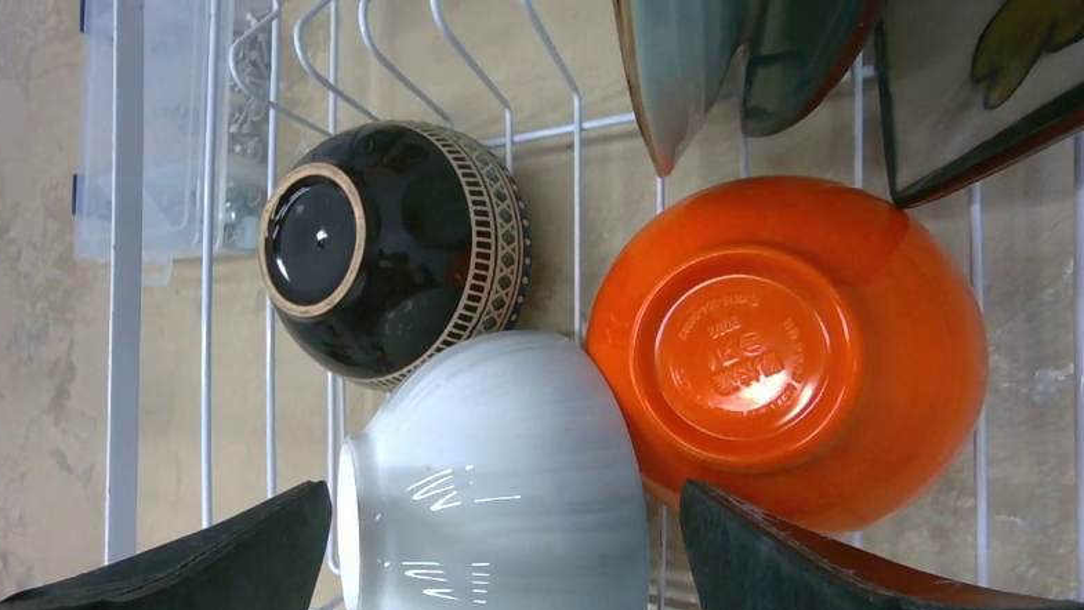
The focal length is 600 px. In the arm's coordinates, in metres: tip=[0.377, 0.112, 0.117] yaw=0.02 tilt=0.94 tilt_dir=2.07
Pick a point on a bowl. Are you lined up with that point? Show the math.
Bowl: at (789, 338)
Spot straight below the gripper: (499, 486)
Error right in the picture ≈ 0.064 m
Error up in the picture ≈ 0.035 m
Picture right, in the arm's axes = (cos(yaw), sin(yaw)) = (cos(0.02), sin(0.02)) = (1.000, 0.020)
Picture up, in the arm's axes = (-sin(yaw), cos(yaw)) = (-0.020, 1.000)
Move = error right · picture right + error up · picture up = 0.064 · (1.000, 0.020) + 0.035 · (-0.020, 1.000) = (0.063, 0.036) m
Goal = tip + move = (0.377, 0.112) + (0.063, 0.036) = (0.440, 0.148) m
Length of the move = √(0.063² + 0.036²) = 0.073 m
Lined up (within 0.02 m)? 0.073 ≥ 0.02, so no
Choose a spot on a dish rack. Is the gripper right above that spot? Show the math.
Dish rack: at (565, 131)
Spot straight below the gripper: (499, 486)
Error right in the picture ≈ -0.026 m (measured in the arm's xy plane; from this camera angle, the point appears right of the landing spot)
Error up in the picture ≈ 0.130 m
Picture right, in the arm's axes = (cos(yaw), sin(yaw)) = (cos(0.02), sin(0.02)) = (1.000, 0.020)
Picture up, in the arm's axes = (-sin(yaw), cos(yaw)) = (-0.020, 1.000)
Move = error right · picture right + error up · picture up = -0.026 · (1.000, 0.020) + 0.130 · (-0.020, 1.000) = (-0.029, 0.129) m
Goal = tip + move = (0.377, 0.112) + (-0.029, 0.129) = (0.348, 0.241) m
Length of the move = √((-0.029)² + 0.129²) = 0.132 m
Lined up (within 0.02 m)? 0.132 ≥ 0.02, so no
